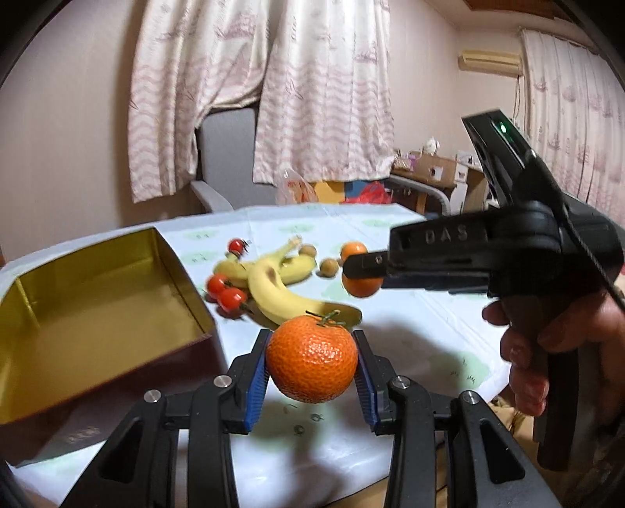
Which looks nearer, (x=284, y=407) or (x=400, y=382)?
(x=400, y=382)

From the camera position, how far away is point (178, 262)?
8.44 inches

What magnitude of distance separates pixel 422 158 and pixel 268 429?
2.12 meters

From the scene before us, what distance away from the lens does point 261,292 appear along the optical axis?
0.727ft

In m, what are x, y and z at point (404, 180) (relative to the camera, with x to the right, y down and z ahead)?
(0.614, -0.593, 1.392)

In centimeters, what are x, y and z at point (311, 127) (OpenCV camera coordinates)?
(0.5, -68.2, 98.9)

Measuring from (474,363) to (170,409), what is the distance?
0.24 m

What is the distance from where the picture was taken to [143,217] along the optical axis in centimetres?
105.9

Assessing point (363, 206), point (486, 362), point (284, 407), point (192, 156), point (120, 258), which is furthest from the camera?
point (192, 156)

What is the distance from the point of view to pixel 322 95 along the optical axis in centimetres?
92.6

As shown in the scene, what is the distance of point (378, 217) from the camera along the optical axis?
567 millimetres

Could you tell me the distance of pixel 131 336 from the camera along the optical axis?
0.18m

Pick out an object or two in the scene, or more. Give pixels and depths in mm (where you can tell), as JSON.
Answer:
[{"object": "stemmed mandarin", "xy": [311, 360], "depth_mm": 86}, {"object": "gold-lined tin box", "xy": [78, 313]}]

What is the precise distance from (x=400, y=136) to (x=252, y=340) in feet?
7.17

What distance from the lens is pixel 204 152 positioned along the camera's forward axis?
2.942 feet

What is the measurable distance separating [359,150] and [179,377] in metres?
1.45

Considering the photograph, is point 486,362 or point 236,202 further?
point 236,202

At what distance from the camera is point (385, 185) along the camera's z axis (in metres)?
1.55
